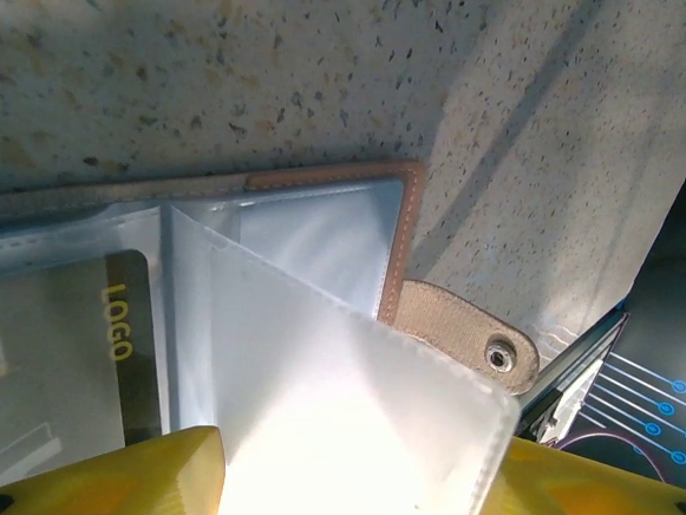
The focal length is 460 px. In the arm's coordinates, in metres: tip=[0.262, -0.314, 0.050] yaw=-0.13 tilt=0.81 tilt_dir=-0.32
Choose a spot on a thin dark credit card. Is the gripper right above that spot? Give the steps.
Thin dark credit card: pixel (57, 386)
Where the gripper would land: (231, 357)
Offset right in the picture ≈ -0.038 m
Offset up in the picture ≈ 0.025 m (measured in the arm's xy plane; from this camera angle, the point appears below the landing spot)
Picture right, in the arm's axes = (cos(yaw), sin(yaw)) = (cos(-0.13), sin(-0.13)) = (0.992, -0.130)
Picture up, in the arm's axes = (-sin(yaw), cos(yaw)) = (0.130, 0.992)
Move = offset right * picture right + offset up * picture up = -0.038 * (0.992, -0.130) + 0.025 * (0.130, 0.992) = (-0.034, 0.030) m
New position = tip + move = (0.262, -0.314) + (-0.034, 0.030) = (0.228, -0.284) m
Distance to move = sqrt((-0.034)^2 + 0.030^2) = 0.045 m
Lined up (within 0.02 m)? 0.045 >= 0.02, so no
